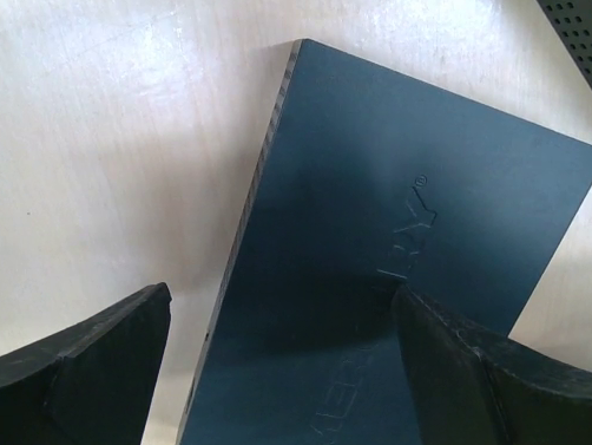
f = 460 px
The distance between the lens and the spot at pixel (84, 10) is 134mm.
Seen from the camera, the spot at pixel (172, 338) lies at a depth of 174mm.
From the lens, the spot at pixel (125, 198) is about 154mm away.
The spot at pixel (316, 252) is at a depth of 139mm.
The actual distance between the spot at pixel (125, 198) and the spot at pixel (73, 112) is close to 31mm.
